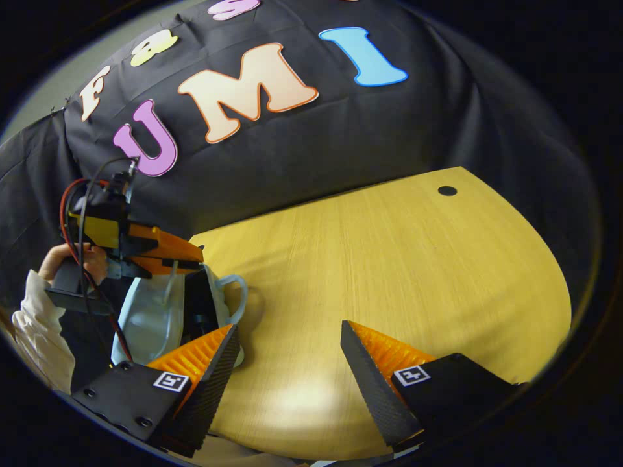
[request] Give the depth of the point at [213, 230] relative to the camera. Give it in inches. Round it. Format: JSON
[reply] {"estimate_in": 31}
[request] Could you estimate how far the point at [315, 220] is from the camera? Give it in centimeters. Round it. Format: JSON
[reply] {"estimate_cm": 62}
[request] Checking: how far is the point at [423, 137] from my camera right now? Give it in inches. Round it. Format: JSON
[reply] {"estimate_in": 21}
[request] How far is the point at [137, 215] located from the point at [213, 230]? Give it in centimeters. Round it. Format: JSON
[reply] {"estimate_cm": 42}
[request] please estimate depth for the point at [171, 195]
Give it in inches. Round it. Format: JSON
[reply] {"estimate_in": 26}
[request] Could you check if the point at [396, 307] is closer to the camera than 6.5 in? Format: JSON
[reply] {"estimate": false}
